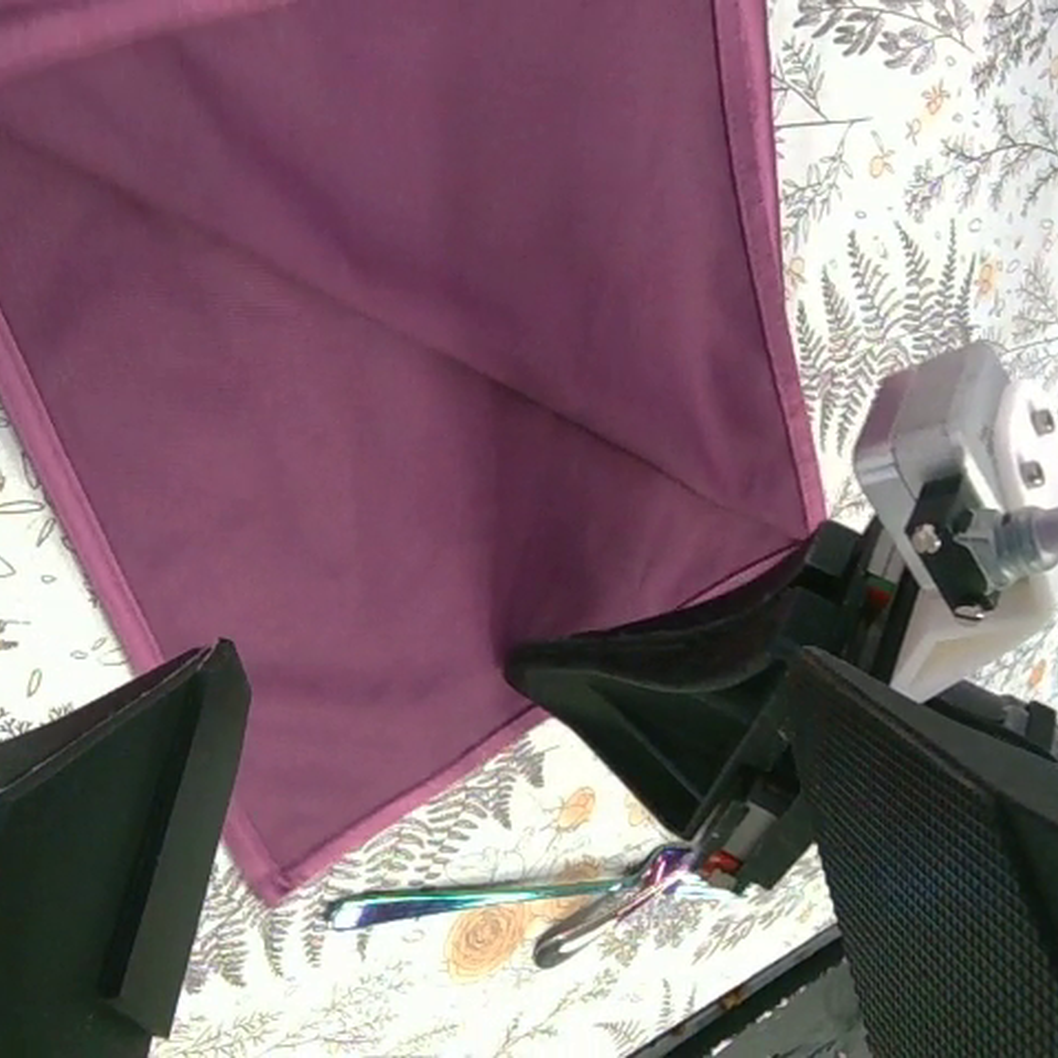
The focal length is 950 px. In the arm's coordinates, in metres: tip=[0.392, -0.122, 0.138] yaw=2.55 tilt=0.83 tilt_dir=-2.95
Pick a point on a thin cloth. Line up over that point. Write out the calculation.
Thin cloth: at (351, 241)
Spot straight below the gripper: (218, 489)
Error right in the picture ≈ 0.041 m
Error up in the picture ≈ 0.060 m
Picture right, in the arm's axes = (cos(yaw), sin(yaw)) = (cos(2.55), sin(2.55)) = (-0.830, 0.558)
Picture up, in the arm's axes = (-sin(yaw), cos(yaw)) = (-0.558, -0.830)
Move = error right * picture right + error up * picture up = 0.041 * (-0.830, 0.558) + 0.060 * (-0.558, -0.830) = (-0.068, -0.027) m
New position = tip + move = (0.392, -0.122) + (-0.068, -0.027) = (0.324, -0.149) m
Distance to move = sqrt((-0.068)^2 + (-0.027)^2) = 0.073 m
Already lined up (within 0.02 m)? 0.073 >= 0.02, so no
